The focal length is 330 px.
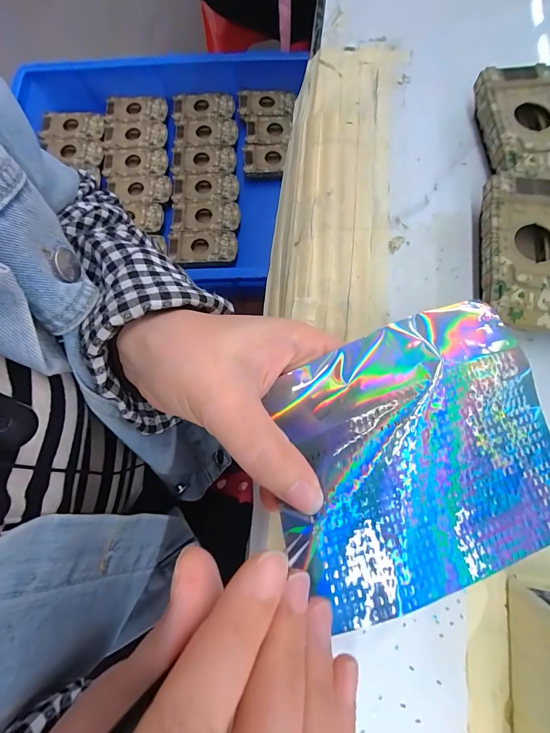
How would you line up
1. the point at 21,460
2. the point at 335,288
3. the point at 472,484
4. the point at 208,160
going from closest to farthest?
the point at 472,484, the point at 21,460, the point at 335,288, the point at 208,160

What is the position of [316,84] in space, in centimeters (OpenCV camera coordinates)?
(3.4, -23.0, 25.1)

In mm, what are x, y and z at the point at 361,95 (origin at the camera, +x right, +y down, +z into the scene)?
(67, -211, 239)

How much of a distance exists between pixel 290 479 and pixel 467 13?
0.521 meters

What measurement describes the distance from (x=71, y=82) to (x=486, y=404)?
74.0cm

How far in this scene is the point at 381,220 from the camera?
0.715 ft

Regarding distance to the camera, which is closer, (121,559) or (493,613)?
(493,613)

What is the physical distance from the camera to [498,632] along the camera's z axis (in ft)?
0.562

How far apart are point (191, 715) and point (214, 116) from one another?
64.0cm

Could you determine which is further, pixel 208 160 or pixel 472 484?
pixel 208 160

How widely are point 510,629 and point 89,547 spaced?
0.722 ft

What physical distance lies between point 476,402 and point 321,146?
203 mm

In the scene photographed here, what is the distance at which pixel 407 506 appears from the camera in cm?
13.3

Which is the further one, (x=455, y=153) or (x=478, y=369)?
(x=455, y=153)

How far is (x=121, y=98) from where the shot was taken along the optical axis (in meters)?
0.525

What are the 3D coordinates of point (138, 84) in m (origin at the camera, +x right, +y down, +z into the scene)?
(-0.221, -0.466, 0.521)

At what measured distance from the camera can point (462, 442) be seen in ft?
0.451

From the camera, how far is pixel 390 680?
17.1cm

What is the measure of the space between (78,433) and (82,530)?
0.165 feet

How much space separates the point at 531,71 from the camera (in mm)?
204

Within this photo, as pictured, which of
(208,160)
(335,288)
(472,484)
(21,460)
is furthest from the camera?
(208,160)

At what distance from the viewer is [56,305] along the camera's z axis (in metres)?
0.158

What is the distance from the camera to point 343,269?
0.208 metres
